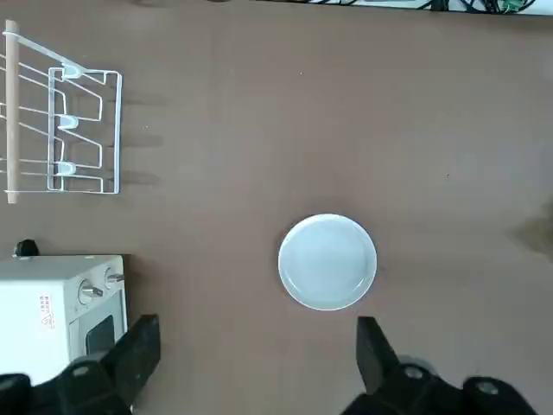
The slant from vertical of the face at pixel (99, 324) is 4 deg.
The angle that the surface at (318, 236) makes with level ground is 3 deg.
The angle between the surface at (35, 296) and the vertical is 90 deg.
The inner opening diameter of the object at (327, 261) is 0.169 m.
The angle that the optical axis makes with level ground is 86 deg.
